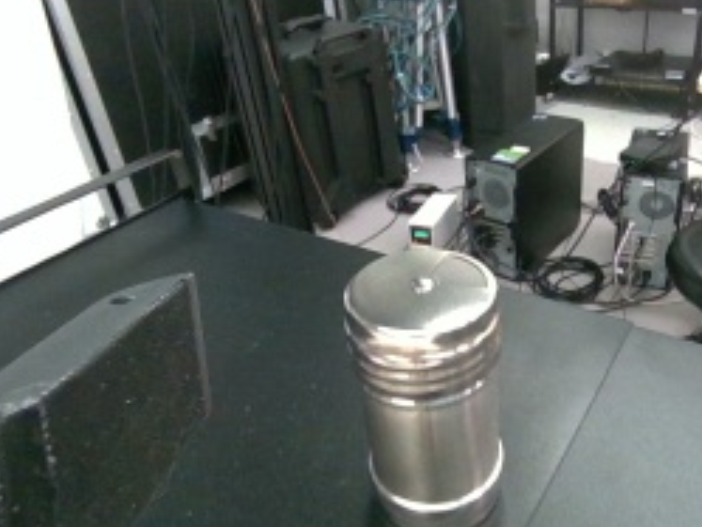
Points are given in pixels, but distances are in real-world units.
As the crow flies, the point at (582, 209) to the point at (649, 23) is one hundred forty-one centimetres.
The point at (21, 128) has a depth from the camera of one hundred sixty-five centimetres.
The depth at the point at (249, 111) is one hundred thirty-six centimetres.
From the viewpoint, the point at (382, 85) is farther than the point at (672, 300) by approximately fifty-two centimetres.
In this image, the depth of the point at (649, 23) is roughly two hundred seventy-three centimetres.
